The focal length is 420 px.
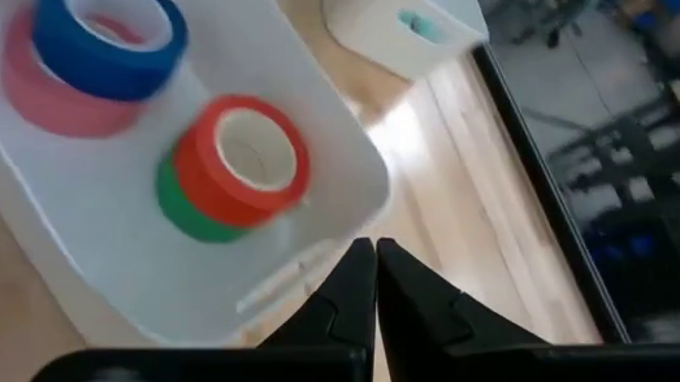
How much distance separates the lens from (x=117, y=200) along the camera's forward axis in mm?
201

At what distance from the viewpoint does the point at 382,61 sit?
401 mm

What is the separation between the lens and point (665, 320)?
209.9 cm

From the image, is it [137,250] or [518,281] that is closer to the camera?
[137,250]

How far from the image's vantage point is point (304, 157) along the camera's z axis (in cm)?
21.9

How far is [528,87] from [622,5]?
1282 mm

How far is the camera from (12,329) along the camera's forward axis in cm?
16.1

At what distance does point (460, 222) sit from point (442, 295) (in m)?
0.32

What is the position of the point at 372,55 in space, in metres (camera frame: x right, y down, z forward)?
(0.030, -0.126, 0.393)

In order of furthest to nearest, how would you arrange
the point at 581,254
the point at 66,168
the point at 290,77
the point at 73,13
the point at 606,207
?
the point at 606,207 > the point at 581,254 > the point at 290,77 > the point at 66,168 > the point at 73,13

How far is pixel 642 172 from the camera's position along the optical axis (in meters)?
2.29

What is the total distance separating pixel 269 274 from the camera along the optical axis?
0.23m

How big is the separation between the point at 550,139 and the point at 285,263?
3.31 meters

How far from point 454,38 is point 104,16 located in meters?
0.28

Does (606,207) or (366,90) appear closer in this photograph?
(366,90)

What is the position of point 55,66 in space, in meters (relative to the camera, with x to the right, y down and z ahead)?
(-0.121, -0.053, 0.179)

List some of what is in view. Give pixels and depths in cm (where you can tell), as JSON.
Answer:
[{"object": "blue roll", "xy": [108, 26]}, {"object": "red roll", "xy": [246, 157], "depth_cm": 20.5}]

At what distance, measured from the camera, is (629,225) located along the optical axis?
231.1cm
